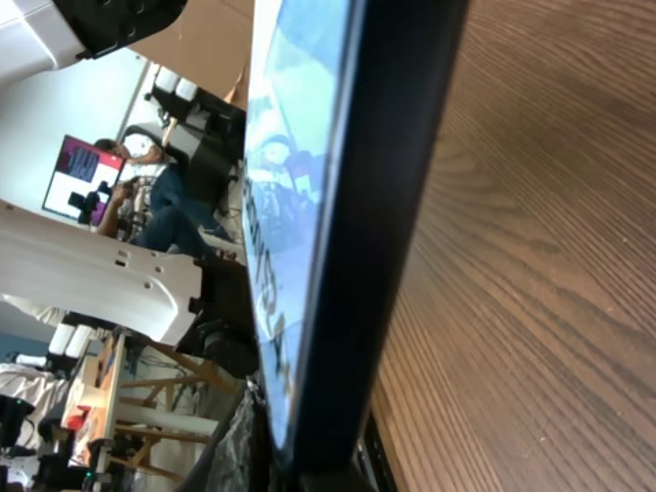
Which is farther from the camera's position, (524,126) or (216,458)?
(524,126)

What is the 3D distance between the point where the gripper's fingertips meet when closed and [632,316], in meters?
0.237

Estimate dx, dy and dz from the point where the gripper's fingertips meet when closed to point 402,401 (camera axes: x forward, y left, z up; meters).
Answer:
(0.272, -0.068, -0.091)

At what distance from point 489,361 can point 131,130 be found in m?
4.007

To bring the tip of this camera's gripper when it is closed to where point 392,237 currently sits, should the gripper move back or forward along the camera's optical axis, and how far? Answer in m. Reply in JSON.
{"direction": "back", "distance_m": 0.046}

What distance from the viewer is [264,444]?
6.7 centimetres

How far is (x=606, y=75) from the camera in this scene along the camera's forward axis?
1.044 feet

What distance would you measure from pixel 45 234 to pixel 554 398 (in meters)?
0.353

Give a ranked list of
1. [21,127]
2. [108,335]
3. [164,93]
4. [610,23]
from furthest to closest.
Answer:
[21,127], [108,335], [164,93], [610,23]

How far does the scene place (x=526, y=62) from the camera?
382 mm

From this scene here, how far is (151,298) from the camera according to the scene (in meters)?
0.335

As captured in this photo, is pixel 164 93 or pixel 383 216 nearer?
pixel 383 216

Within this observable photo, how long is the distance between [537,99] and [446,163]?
0.301 feet

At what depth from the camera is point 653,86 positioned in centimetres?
28.9

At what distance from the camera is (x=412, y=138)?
44 millimetres

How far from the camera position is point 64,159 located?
11.385 ft

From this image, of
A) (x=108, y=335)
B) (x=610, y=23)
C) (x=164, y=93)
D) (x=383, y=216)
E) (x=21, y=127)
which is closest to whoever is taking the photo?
(x=383, y=216)

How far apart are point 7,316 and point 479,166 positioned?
409.7 cm

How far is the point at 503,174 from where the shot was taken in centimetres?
36.2

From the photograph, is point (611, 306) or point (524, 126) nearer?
point (611, 306)

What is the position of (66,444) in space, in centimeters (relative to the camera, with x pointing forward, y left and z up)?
(147.0, 91.6, -69.7)

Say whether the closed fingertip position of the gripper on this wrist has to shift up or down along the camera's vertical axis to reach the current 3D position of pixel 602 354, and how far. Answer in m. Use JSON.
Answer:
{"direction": "down", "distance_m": 0.026}

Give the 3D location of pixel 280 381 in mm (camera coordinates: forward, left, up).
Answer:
(62, 7, -19)

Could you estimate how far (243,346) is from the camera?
37.4 cm

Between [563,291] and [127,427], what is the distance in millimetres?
2272

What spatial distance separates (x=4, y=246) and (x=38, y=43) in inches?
6.02

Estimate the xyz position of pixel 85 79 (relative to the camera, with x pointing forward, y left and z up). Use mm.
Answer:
(3446, 1984, 1360)
